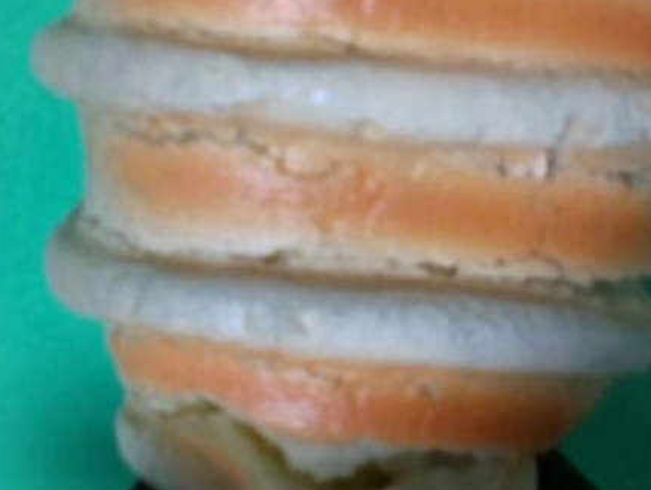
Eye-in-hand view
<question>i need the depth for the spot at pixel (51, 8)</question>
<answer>The depth of the spot at pixel (51, 8) is 112 millimetres.</answer>
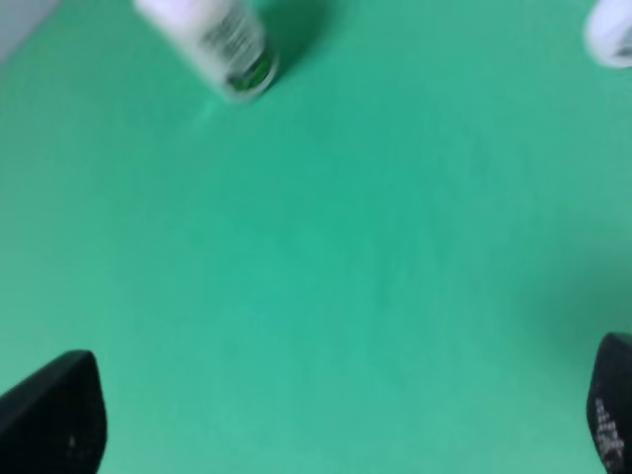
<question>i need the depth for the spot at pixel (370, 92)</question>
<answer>The depth of the spot at pixel (370, 92) is 430 millimetres.</answer>
